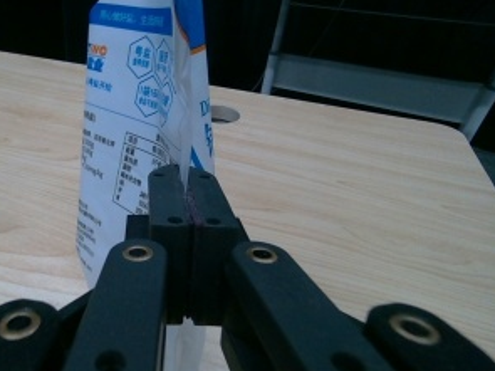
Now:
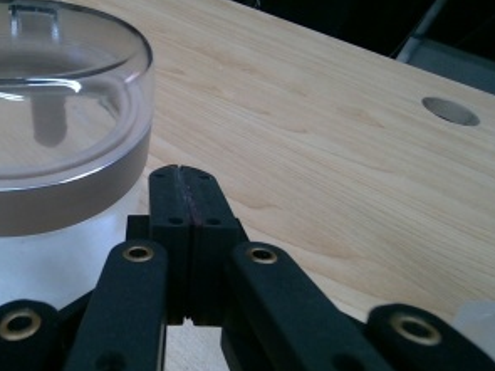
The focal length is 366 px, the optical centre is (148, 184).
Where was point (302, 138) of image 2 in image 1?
[72, 164]
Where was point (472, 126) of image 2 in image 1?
[233, 122]
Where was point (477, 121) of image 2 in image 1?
[238, 117]
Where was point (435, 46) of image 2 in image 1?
[292, 58]
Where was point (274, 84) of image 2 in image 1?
[65, 124]
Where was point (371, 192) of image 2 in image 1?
hidden
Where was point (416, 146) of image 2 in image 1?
hidden
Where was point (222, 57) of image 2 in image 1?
[24, 111]
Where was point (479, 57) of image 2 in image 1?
[325, 61]
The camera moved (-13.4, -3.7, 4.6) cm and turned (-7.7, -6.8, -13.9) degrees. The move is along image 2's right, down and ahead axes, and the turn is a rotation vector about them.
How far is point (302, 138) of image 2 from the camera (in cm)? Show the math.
Match in image 1: (72, 164)
Lens distortion: small
With the camera's turn undone = (72, 164) rotated by (7.7, 6.8, 13.9) degrees = (128, 103)
Disparity in x = 128 - 302 = -174 px
Pixels from centre = 128 - 148 = -20 px
Depth = (focal length * move right - pixels from centre * move ahead) / disparity = (366 * (-13.4) - (-20) * 4.6) / (-174) = (-4904.4 - (-92)) / (-174) = -4812.4 / (-174) = 27.7 cm
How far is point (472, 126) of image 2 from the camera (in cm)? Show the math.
Match in image 1: (233, 122)
Lens distortion: small
With the camera's turn undone = (233, 122) rotated by (7.7, 6.8, 13.9) degrees = (303, 97)
Disparity in x = 303 - 472 = -169 px
Pixels from centre = 303 - 148 = 155 px
Depth = (focal length * move right - pixels from centre * move ahead) / disparity = (366 * (-13.4) - 155 * 4.6) / (-169) = (-4904.4 - 713) / (-169) = -5617.4 / (-169) = 33.2 cm
